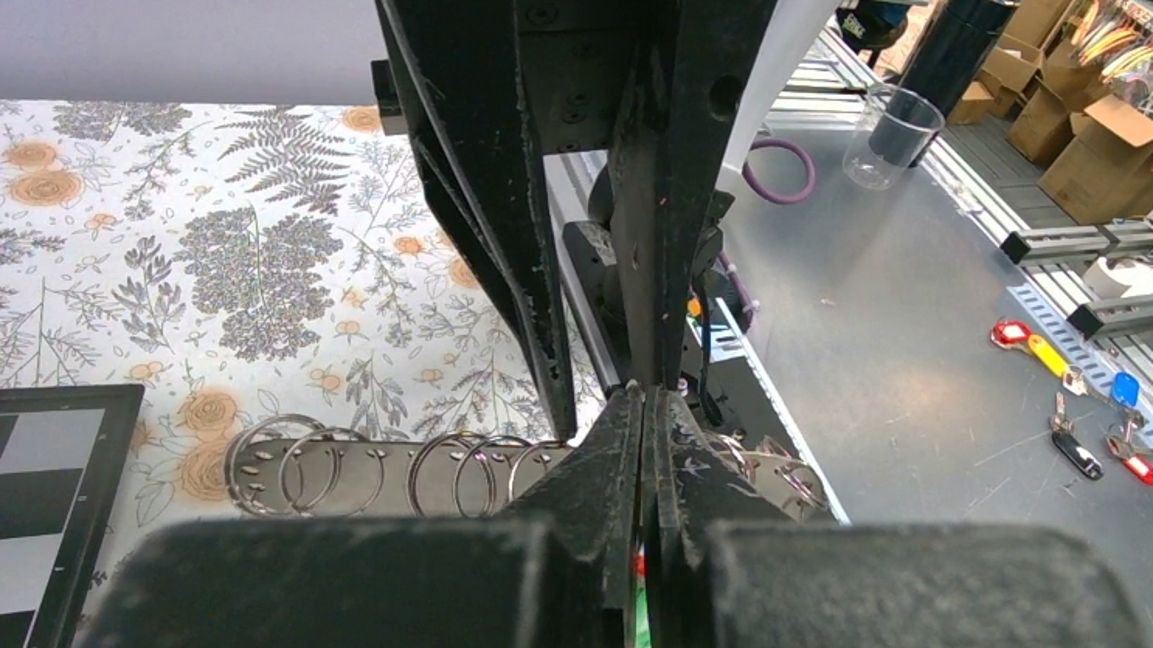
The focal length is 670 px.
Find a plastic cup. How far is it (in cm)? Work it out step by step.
Location: (902, 120)
Edge pixels: (861, 117), (914, 160)
Apparent size = sqrt((914 - 861)^2 + (160 - 117)^2) = 68 px
Physical size ≈ 7.6 cm
Depth = focal length * physical size / apparent size = 670 * 7.6 / 68 = 74.9 cm
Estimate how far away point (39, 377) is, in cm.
38.3
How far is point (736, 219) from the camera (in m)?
0.657
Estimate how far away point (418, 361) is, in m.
0.457
